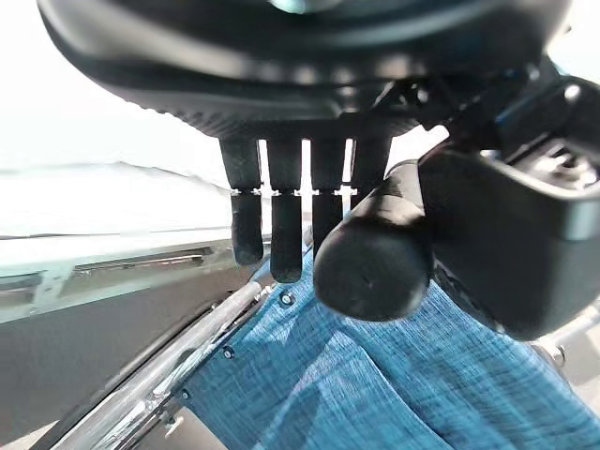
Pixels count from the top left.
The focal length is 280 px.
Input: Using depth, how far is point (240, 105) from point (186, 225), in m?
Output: About 0.326 metres
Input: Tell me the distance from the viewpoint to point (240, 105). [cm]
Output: About 6.3 centimetres
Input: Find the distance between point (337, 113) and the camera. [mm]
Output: About 66 millimetres
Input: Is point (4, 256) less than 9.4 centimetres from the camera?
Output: No
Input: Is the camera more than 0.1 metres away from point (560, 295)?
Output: No
